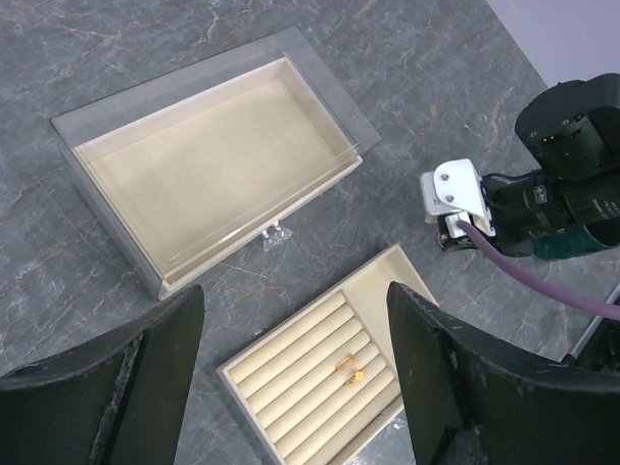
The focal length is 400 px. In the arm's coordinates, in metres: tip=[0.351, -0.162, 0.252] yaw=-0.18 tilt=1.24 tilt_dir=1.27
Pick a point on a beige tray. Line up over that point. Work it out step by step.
Beige tray: pixel (312, 418)
Where the gripper would land: (212, 348)
Error right in the picture: about 0.092 m
Error up in the picture: about -0.063 m
Picture right, in the arm's axes = (cos(yaw), sin(yaw)) = (cos(-0.18), sin(-0.18)) = (0.984, -0.179)
Picture up, in the arm's axes = (-sin(yaw), cos(yaw)) = (0.179, 0.984)
Move = error right * picture right + error up * picture up = 0.092 * (0.984, -0.179) + (-0.063) * (0.179, 0.984) = (0.079, -0.078) m
New position = tip + move = (0.351, -0.162) + (0.079, -0.078) = (0.430, -0.240) m
Distance to move = sqrt(0.079^2 + (-0.078)^2) = 0.111 m
Lined up to begin with (within 0.02 m)? 0.111 >= 0.02, so no
